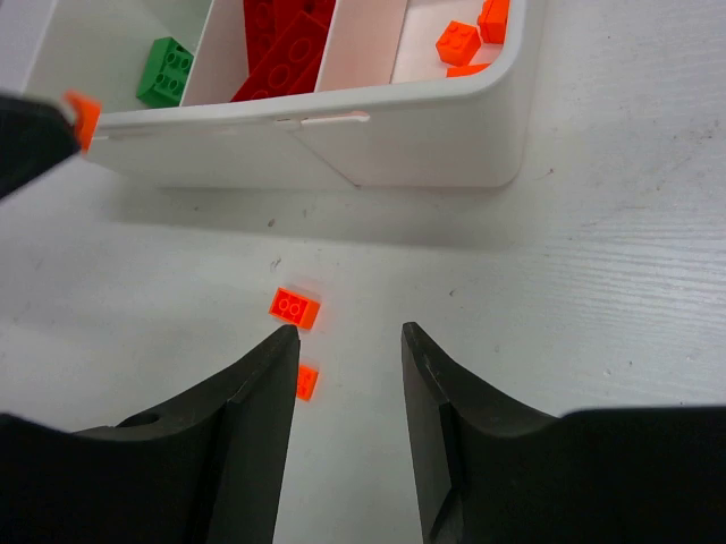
Query: Give me the range from the camera to point (209, 231).
Result: ~29.9 cm.
Query: Is point (480, 393) more remote from the camera than point (525, 261)?
Result: No.
Query: How far is point (209, 231) located from point (331, 116)?
Result: ~16.8 cm.
Query: How far away does point (127, 399) sit from the point where this was shot?
Result: ~29.6 cm.
Query: Which one is more distant from the lens: point (431, 193) or point (331, 116)?
Result: Point (431, 193).
Query: Along the viewing direction, how far away is point (319, 461)?
Result: ~22.5 cm.
